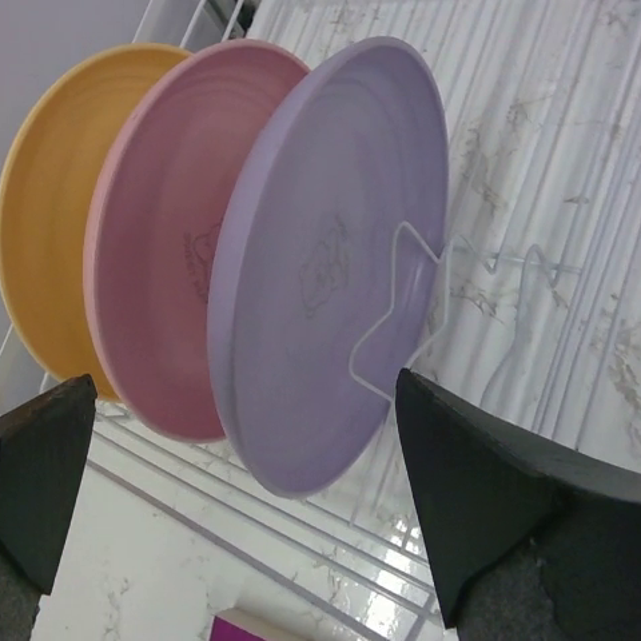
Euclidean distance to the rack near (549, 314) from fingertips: 229 mm
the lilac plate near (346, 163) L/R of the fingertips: right
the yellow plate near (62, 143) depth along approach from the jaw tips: 151 mm
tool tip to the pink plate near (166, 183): 133 mm
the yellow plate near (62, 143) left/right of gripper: left
